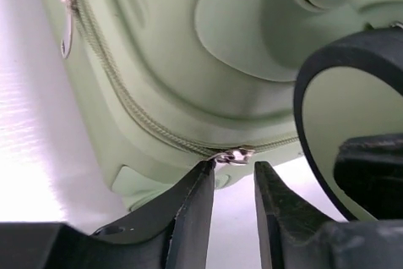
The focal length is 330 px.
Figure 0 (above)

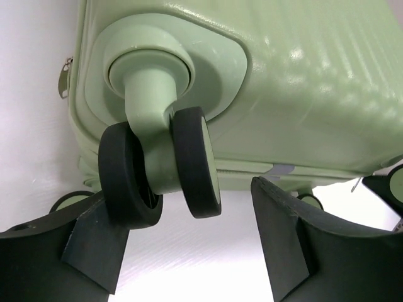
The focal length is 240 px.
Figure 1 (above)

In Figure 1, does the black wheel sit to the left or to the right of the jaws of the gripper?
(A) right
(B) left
(B)
